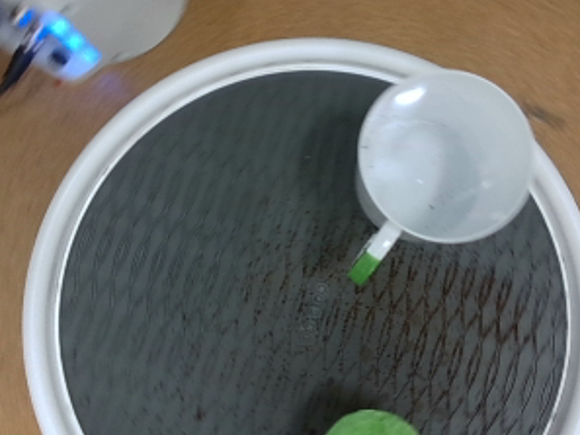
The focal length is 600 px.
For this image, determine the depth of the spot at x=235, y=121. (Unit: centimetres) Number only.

33.4

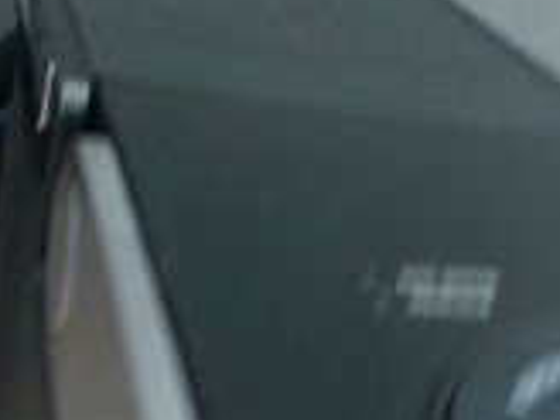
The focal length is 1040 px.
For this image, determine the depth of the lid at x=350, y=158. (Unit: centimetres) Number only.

16.9

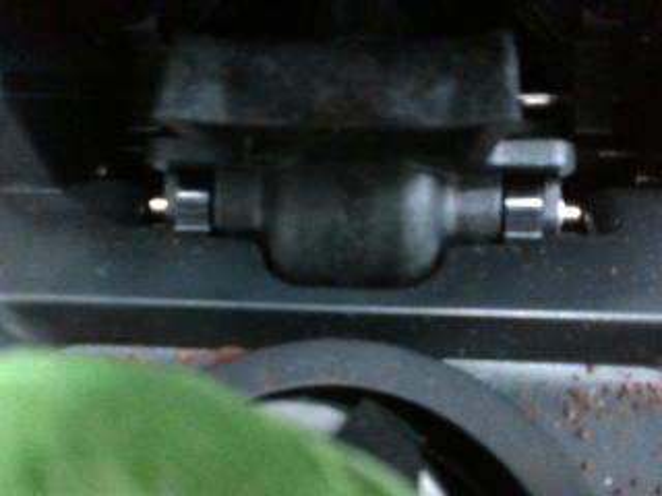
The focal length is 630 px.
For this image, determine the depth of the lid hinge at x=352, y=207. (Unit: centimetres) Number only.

7.7

